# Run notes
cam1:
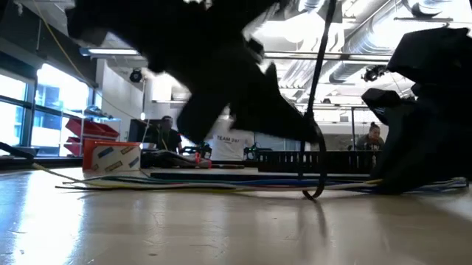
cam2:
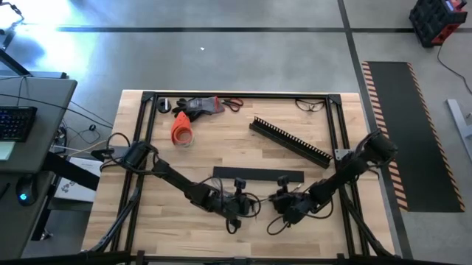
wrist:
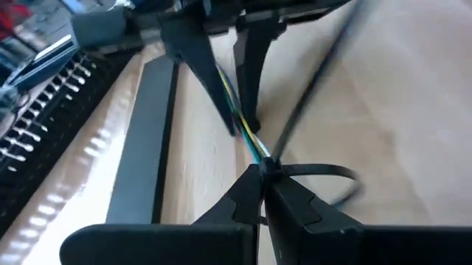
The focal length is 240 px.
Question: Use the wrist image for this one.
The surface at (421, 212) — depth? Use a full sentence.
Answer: Relative to the camera, the surface at (421, 212) sits at a depth of 12 cm.

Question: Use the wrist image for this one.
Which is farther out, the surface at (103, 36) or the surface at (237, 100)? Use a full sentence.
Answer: In terms of distance to the camera, between the surface at (103, 36) and the surface at (237, 100) the larger belongs to the surface at (237, 100).

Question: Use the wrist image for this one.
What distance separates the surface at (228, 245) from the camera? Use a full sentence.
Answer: Looking through the camera, the surface at (228, 245) is about 3 cm away.

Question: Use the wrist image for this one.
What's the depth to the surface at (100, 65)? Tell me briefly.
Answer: The depth at the surface at (100, 65) is 33 cm.

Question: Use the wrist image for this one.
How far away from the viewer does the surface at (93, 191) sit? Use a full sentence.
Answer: Relative to the camera, the surface at (93, 191) sits at a depth of 24 cm.

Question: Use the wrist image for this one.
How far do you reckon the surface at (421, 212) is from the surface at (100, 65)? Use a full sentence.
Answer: A straight line from the surface at (421, 212) to the surface at (100, 65) would be 37 cm long.

